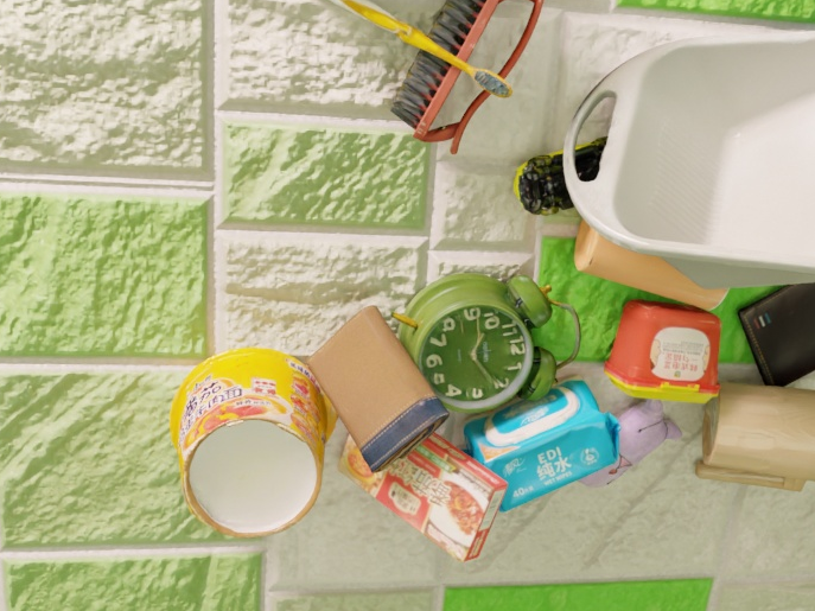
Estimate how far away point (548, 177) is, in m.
0.884
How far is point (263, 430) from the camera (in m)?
0.840
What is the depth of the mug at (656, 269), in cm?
92.1
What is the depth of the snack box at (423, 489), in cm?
92.4
